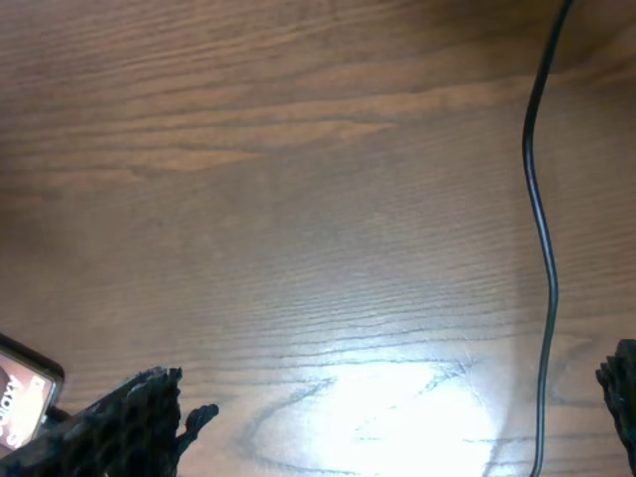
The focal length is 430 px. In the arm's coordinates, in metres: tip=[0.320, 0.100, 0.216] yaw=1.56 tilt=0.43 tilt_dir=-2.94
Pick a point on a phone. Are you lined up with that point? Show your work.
Phone: at (11, 378)
Spot straight below the gripper: (406, 280)
Offset right in the picture ≈ -0.318 m
Offset up in the picture ≈ -0.083 m
Picture right, in the arm's axes = (cos(yaw), sin(yaw)) = (cos(1.56), sin(1.56)) = (0.011, 1.000)
Picture up, in the arm's axes = (-sin(yaw), cos(yaw)) = (-1.000, 0.011)
Move = offset right * picture right + offset up * picture up = -0.318 * (0.011, 1.000) + (-0.083) * (-1.000, 0.011) = (0.080, -0.319) m
Target = tip + move = (0.320, 0.100) + (0.080, -0.319) = (0.400, -0.219) m
Distance to move = sqrt(0.080^2 + (-0.319)^2) = 0.329 m
Lined up (within 0.02 m)? 0.329 >= 0.02, so no
